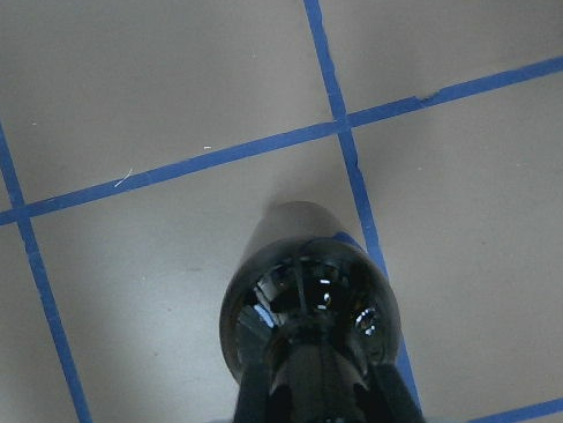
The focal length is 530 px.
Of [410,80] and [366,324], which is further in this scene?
[410,80]

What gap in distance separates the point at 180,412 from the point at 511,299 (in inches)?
10.04

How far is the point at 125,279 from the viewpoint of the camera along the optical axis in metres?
0.390

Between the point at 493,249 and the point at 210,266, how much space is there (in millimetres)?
201

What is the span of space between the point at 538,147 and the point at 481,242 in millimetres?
76

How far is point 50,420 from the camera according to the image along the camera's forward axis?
0.406 metres

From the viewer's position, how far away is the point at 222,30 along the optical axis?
365 millimetres

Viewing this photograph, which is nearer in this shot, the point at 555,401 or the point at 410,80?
the point at 410,80

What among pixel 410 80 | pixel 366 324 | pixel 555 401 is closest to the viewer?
pixel 366 324

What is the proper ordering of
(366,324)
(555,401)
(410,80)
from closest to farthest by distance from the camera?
(366,324), (410,80), (555,401)

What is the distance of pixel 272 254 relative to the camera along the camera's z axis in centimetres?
21.9

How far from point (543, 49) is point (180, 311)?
1.029 ft

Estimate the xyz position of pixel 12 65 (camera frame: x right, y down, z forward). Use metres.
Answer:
(-0.190, -0.103, 0.373)

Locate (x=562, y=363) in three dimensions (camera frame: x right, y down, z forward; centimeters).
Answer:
(20.3, 10.9, 38.6)

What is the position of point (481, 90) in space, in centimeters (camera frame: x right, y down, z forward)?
(13.8, -8.3, 36.4)

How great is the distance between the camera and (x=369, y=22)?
1.183 feet

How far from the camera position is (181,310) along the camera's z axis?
1.284 feet

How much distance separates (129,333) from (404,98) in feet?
0.852

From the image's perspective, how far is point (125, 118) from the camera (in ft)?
1.231

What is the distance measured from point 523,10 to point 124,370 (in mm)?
380

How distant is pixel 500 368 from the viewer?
388mm

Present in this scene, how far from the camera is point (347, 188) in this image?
376 millimetres

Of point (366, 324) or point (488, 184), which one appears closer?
point (366, 324)
